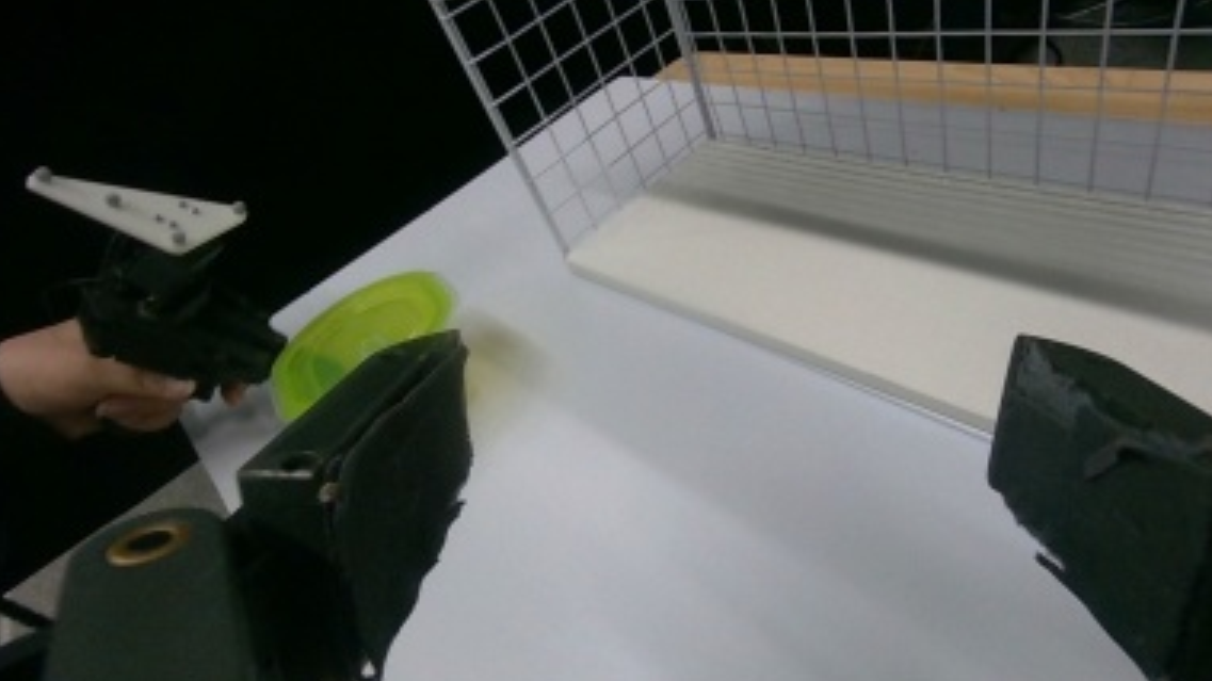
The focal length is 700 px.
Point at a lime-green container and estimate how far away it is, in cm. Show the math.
Position in the image: (359, 334)
Endpoints: (272, 385), (445, 281)
Size in the image = √((445 - 272)² + (385 - 281)²) = 202 px
Actual size ≈ 12.0 cm
Distance = focal length · actual size / size in the image = 700 · 12.0 / 202 = 41.6 cm
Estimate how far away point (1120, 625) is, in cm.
7.2
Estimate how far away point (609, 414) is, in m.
0.363
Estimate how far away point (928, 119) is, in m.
0.466
